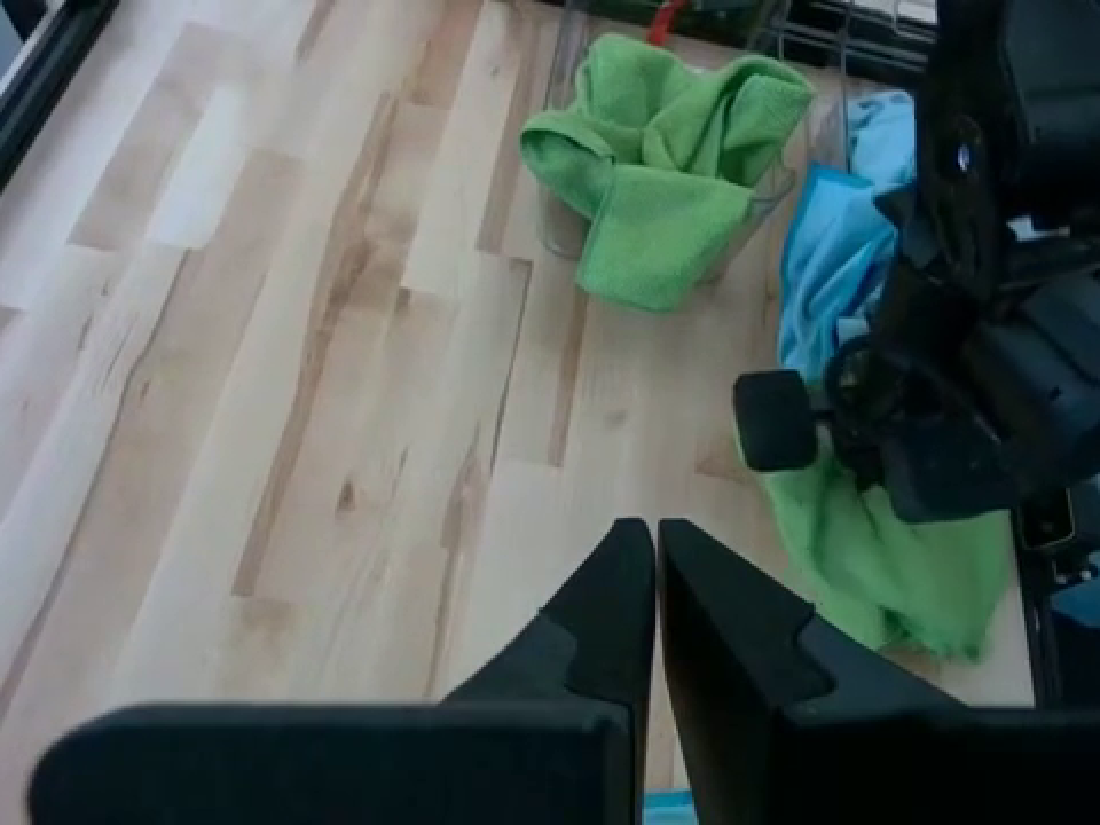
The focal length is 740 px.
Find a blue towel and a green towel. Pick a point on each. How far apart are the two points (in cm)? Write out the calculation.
Blue towel: pixel (844, 237), depth ≈ 47.2 cm
Green towel: pixel (906, 580), depth ≈ 44.7 cm
Difference across the image ≈ 21.6 cm
Depth difference = 47.2 - 44.7 = 2.5 cm
Total distance = √(difference across the image² + depth difference²) = √(21.6² + 2.5²) = 21.7 cm
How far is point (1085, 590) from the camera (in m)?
0.78
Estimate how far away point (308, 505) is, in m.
0.44
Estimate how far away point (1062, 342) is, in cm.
28.0
